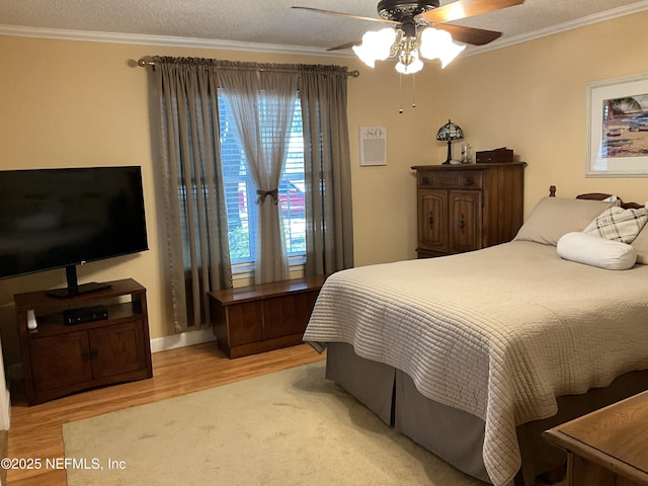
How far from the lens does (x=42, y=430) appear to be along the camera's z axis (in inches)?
119

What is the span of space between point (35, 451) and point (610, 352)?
288 cm

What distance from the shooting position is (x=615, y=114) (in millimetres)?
3840

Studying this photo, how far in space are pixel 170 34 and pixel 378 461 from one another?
10.7 ft

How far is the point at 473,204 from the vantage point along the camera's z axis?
4422mm

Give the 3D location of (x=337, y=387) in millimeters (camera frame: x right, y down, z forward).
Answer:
(88, 929, 3430)

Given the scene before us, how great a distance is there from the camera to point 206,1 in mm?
3193

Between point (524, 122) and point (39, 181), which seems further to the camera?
point (524, 122)

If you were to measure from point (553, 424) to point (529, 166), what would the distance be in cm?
275

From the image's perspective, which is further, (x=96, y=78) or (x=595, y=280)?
(x=96, y=78)

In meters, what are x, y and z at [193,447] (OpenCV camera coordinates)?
(-0.68, 1.06, 2.77)

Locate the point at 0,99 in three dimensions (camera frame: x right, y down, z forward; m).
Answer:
(-2.19, -0.97, 3.61)

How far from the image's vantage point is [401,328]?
2.63 meters

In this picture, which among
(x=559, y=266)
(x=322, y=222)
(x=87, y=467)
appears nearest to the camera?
(x=87, y=467)

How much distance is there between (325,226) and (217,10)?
2014 millimetres

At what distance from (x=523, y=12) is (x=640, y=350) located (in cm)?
245

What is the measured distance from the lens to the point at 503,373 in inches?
80.7

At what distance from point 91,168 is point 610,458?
342 centimetres

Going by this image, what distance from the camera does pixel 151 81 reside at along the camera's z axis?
401 centimetres

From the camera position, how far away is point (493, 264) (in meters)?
3.32

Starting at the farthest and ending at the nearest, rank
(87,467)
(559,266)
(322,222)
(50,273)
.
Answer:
(322,222), (50,273), (559,266), (87,467)

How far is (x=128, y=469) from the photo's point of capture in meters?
2.59
